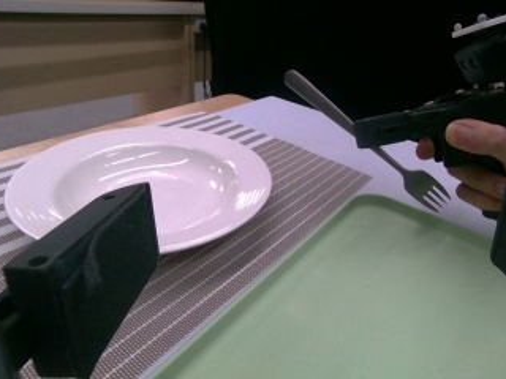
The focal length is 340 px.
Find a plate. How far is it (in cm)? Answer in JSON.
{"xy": [207, 176], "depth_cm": 35.8}
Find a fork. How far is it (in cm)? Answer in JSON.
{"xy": [424, 187], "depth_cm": 29.3}
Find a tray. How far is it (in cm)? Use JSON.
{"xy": [389, 302], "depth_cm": 25.4}
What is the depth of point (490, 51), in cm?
25.2
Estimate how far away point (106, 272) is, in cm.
6.9
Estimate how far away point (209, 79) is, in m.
2.026
